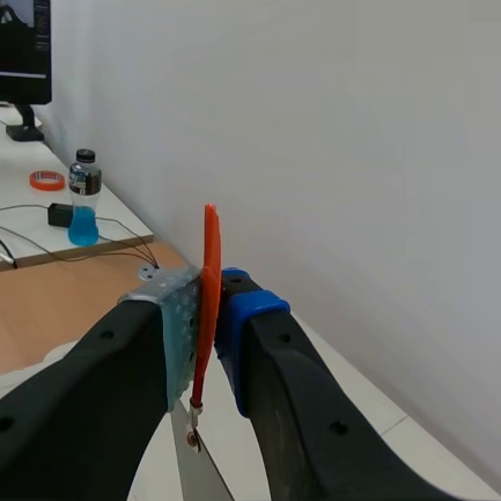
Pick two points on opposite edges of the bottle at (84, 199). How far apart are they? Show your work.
Physical size: about 23.0 cm
Endpoints: (84, 245), (86, 149)
Size in pixels = sqrt((86 - 84)^2 + (245 - 149)^2) = 96 px
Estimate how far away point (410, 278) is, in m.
0.689
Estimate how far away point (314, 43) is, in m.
0.713
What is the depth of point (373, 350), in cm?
77.4
